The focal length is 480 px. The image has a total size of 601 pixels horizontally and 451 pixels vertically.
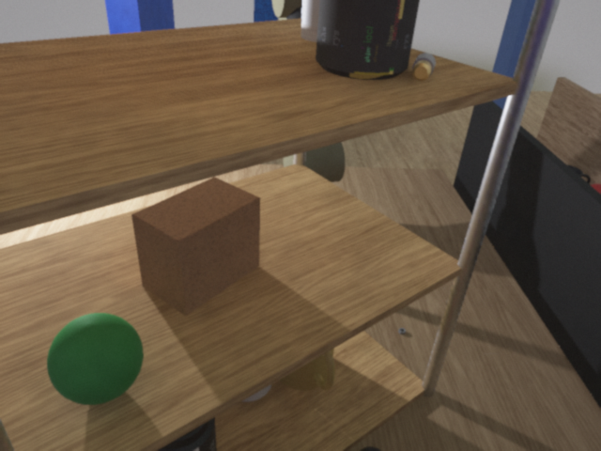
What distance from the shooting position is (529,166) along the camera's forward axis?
0.931 metres

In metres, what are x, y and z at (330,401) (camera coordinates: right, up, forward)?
(0.038, -0.229, 0.629)

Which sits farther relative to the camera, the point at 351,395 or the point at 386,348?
the point at 386,348

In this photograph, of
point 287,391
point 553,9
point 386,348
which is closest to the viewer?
point 553,9

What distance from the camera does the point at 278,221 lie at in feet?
1.969

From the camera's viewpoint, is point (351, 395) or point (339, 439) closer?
point (339, 439)

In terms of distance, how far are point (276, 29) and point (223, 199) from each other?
224 mm

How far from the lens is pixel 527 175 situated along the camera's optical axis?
0.937 meters

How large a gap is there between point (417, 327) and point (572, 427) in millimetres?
240

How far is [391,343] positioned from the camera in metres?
0.736

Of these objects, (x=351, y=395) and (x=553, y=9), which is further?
(x=351, y=395)

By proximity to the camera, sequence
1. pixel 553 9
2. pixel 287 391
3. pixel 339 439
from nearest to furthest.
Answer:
pixel 553 9, pixel 339 439, pixel 287 391

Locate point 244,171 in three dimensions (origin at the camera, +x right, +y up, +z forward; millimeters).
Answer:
(-137, 132, 1186)

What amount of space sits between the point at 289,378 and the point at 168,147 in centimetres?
44.1

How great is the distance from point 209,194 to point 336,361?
0.338 metres

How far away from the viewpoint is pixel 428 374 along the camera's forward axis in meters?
0.638

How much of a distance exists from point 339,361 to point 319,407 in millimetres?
83

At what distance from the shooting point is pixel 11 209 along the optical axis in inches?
8.27

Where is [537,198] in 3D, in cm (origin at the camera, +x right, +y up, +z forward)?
(44.1, 5.0, 90.0)

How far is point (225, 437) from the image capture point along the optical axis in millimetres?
578

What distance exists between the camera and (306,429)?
59.3cm

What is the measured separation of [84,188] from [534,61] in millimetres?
376

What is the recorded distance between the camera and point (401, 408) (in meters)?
0.632
